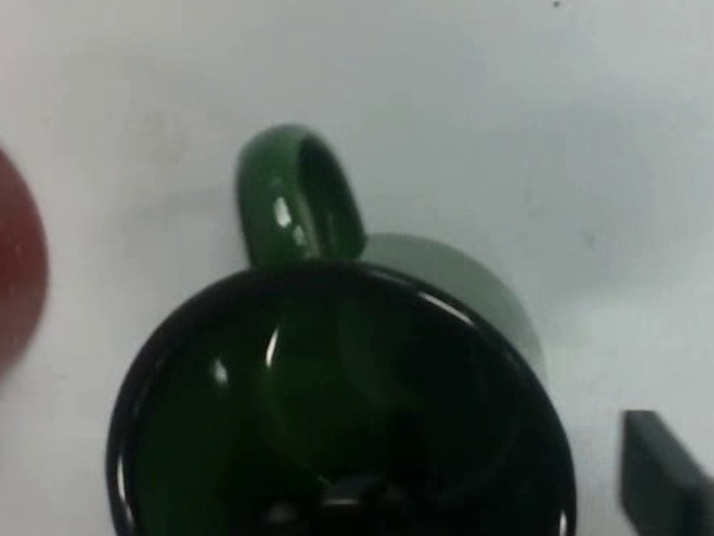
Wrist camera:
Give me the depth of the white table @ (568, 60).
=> The camera depth at the white table @ (568, 60) is 9.7 inches.
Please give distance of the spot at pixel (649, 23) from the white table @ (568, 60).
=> The 3D distance between the spot at pixel (649, 23) and the white table @ (568, 60) comes to 0.8 inches.
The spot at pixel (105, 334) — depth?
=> Looking through the camera, the spot at pixel (105, 334) is about 11.2 inches away.
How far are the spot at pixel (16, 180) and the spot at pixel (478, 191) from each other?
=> The spot at pixel (16, 180) and the spot at pixel (478, 191) are 5.1 inches apart.
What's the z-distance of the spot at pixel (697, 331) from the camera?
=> In camera coordinates, the spot at pixel (697, 331) has a depth of 9.9 inches.
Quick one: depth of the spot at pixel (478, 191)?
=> Judging by eye, the spot at pixel (478, 191) is 10.1 inches from the camera.
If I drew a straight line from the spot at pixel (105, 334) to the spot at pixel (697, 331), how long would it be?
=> The 3D distance between the spot at pixel (105, 334) and the spot at pixel (697, 331) comes to 6.5 inches.
